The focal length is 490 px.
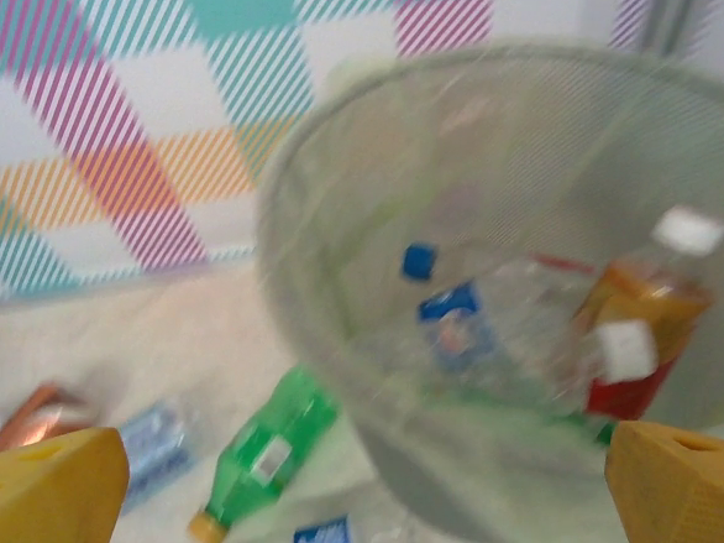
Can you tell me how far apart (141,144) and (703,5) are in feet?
1.78

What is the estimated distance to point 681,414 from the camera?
28.5 cm

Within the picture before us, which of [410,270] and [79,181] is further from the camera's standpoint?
[79,181]

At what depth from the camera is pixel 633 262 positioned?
0.950ft

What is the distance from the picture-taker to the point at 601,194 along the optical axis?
341 millimetres

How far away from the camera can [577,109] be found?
12.36 inches

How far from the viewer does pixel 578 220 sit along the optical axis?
0.36 metres

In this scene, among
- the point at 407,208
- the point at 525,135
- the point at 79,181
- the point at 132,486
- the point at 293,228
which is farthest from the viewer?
the point at 79,181

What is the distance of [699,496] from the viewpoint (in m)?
0.07

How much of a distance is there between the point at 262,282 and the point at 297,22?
30.9 cm

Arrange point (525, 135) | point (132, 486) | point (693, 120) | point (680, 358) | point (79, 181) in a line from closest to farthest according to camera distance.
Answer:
point (693, 120) < point (680, 358) < point (525, 135) < point (132, 486) < point (79, 181)

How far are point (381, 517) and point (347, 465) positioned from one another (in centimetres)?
5.2

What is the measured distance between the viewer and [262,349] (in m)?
0.52

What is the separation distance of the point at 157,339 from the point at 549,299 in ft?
1.37

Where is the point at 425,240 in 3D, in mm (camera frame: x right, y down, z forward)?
(53, -26, 404)

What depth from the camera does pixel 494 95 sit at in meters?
0.32

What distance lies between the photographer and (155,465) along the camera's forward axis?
1.304 feet

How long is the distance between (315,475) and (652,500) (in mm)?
386

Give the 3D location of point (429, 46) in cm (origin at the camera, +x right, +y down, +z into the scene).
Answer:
(6.4, -21.4, 45.9)

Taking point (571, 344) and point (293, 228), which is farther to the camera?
point (571, 344)

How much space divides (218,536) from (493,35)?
1.629ft

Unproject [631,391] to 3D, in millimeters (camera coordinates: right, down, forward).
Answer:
(155, 69, 277)

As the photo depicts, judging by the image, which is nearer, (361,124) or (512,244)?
(361,124)
